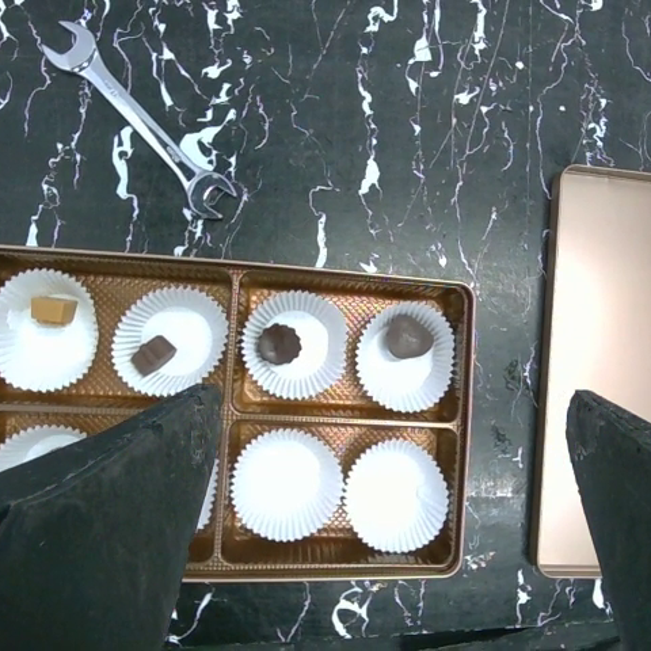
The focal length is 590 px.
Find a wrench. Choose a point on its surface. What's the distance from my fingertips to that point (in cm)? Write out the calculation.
Where the fingertips would meet: pixel (390, 401), depth ≈ 14.9 cm
Wrench: pixel (82, 61), depth ≈ 40.9 cm
Ahead = object depth - fingertip depth = 40.9 - 14.9 = 26.0 cm
Right of the fingertips ≈ -22.2 cm
Down from the fingertips ≈ -20.8 cm
Total distance = sqrt(ahead^2 + right^2 + down^2) = sqrt(26.0^2 + (-22.2)^2 + (-20.8)^2) = 40.0 cm
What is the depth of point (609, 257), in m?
0.48
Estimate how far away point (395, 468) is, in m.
0.41
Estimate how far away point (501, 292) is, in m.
0.46
